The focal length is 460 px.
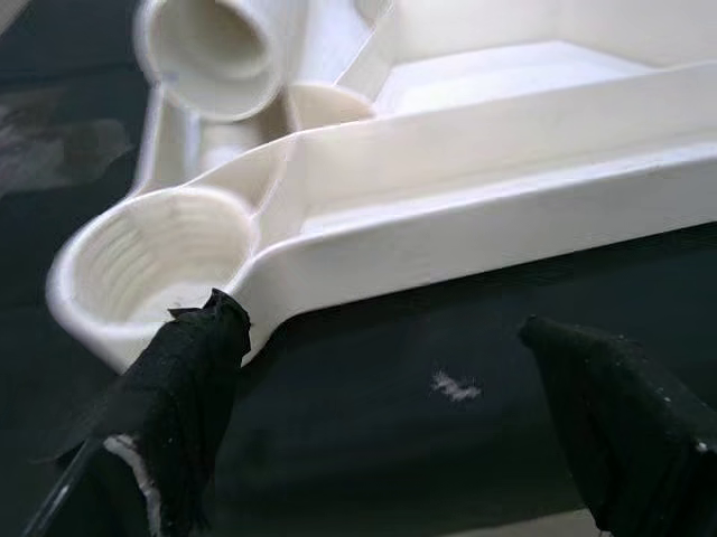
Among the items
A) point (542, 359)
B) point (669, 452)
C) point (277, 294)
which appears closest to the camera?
point (669, 452)

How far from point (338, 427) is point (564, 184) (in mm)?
102

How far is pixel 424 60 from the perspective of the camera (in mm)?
267

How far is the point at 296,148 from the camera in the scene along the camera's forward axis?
0.556 ft

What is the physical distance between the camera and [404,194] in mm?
195

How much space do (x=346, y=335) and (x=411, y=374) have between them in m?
0.03

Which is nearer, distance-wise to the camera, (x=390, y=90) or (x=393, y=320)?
(x=393, y=320)

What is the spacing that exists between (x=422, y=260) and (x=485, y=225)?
0.90 inches

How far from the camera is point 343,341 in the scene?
0.15 m

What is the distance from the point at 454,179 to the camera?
0.19 meters

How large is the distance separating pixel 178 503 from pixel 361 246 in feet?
0.29

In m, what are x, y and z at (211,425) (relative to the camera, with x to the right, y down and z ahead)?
(-0.026, 0.027, 0.079)

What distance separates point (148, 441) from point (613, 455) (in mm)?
69

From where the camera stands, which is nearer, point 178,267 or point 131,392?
point 131,392

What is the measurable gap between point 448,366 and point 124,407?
100mm

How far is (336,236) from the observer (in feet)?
0.45

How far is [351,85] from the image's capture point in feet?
0.70

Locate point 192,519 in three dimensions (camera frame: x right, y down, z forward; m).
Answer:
(-0.027, 0.040, 0.073)

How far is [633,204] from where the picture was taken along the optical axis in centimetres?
15.4

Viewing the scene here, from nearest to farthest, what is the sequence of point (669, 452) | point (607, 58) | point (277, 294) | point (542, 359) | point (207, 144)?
1. point (669, 452)
2. point (542, 359)
3. point (277, 294)
4. point (207, 144)
5. point (607, 58)

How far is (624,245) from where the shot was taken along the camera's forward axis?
0.555 ft

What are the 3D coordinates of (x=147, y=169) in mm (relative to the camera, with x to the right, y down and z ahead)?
(-85, -40, 180)

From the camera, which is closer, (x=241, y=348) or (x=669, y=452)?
(x=669, y=452)
